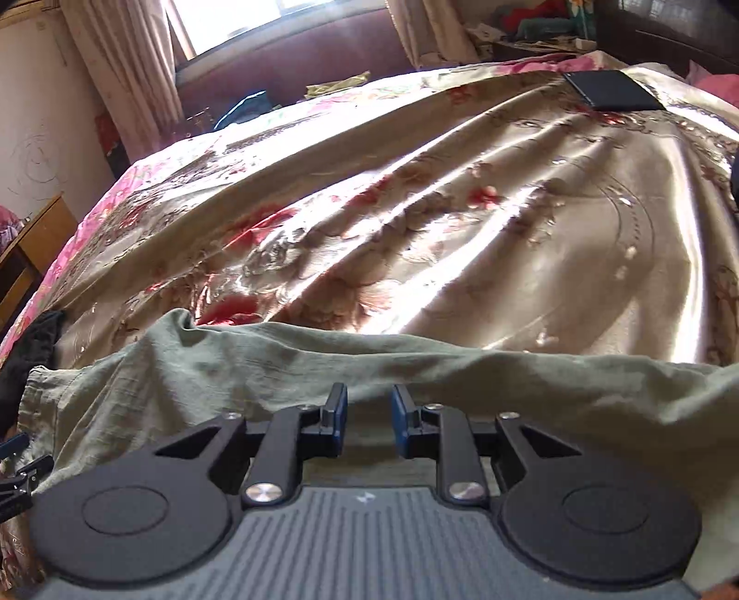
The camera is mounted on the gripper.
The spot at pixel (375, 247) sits 0.26 meters from the camera.
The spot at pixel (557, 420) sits 0.12 meters from the camera.
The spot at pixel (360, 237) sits 0.29 meters from the camera.
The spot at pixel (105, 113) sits 1.57 meters from the camera.
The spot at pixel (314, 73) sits 1.58 meters from the camera.
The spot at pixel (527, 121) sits 0.38 meters from the camera.
